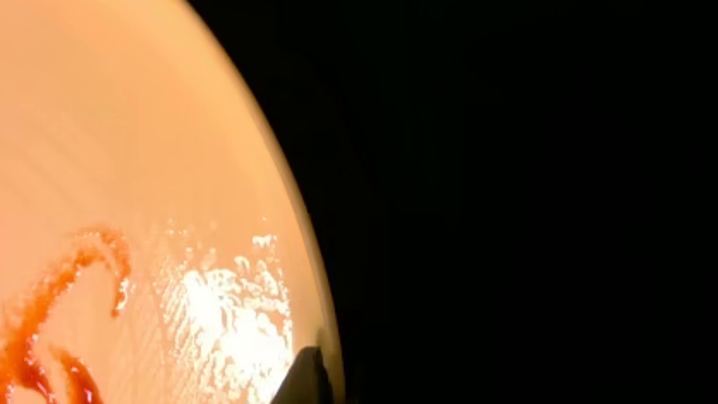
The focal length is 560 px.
At what distance from the camera does the surface at (x=139, y=138) appear?
=> 3.8 in
please estimate depth for the surface at (x=246, y=148)
=> 3.6 in
How far into the scene is the surface at (x=148, y=0), counting from the camera?
=> 3.6 in
More than 1.6 in between the camera and the surface at (x=186, y=114)? Return a boolean.
=> True
Is the surface at (x=43, y=119) less than 2 in away from where the picture was taken? Return a boolean.
=> False
Are the camera and the surface at (x=174, y=315) separated by more than 8.9 in? Return a boolean.
=> False
Work out how far the surface at (x=43, y=119) is from the surface at (x=9, y=16).
=> 0.8 in
